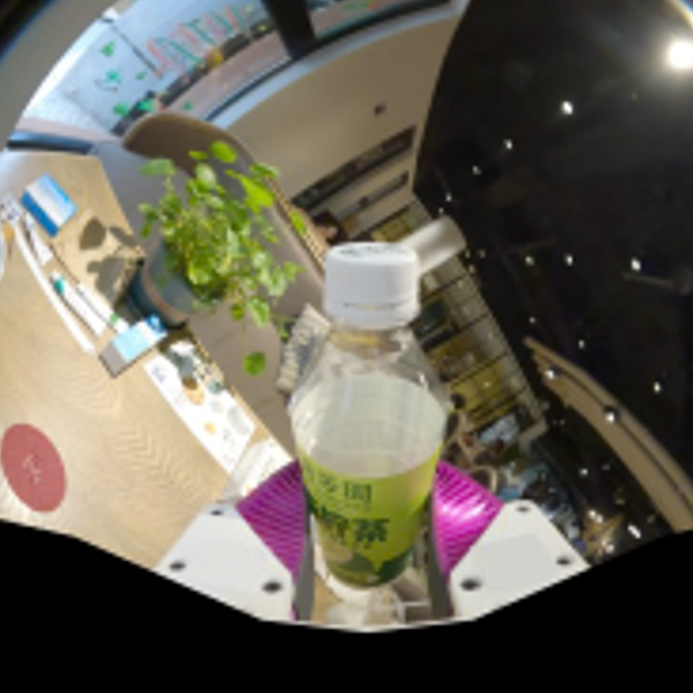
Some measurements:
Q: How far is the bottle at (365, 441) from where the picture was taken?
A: 0.090 meters
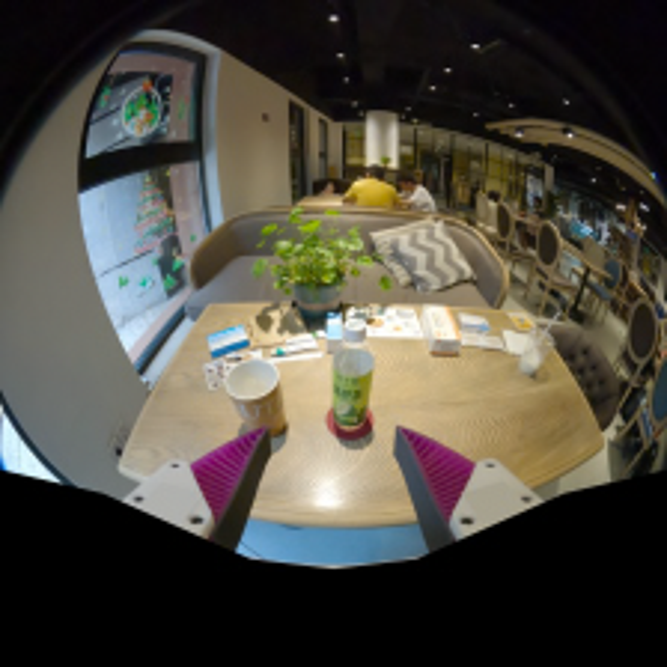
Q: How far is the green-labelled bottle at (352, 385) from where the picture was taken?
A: 0.366 meters
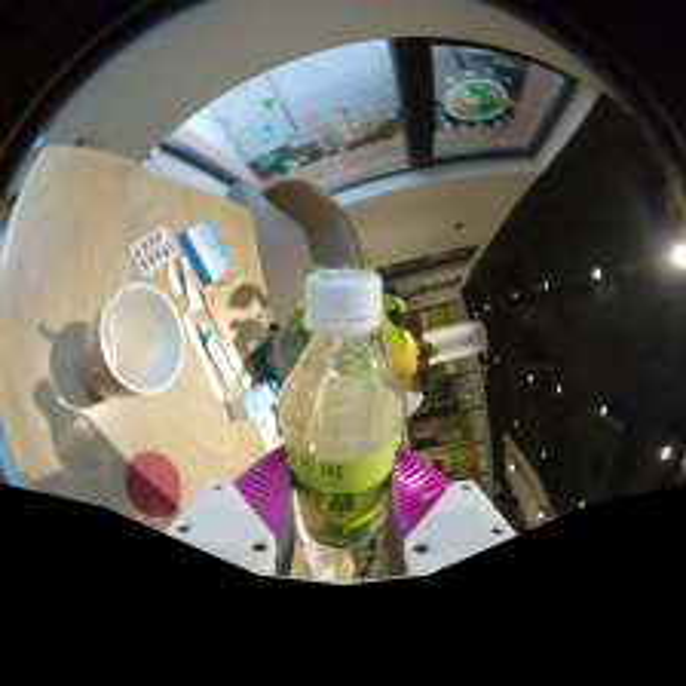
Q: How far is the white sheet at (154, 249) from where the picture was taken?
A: 0.301 meters
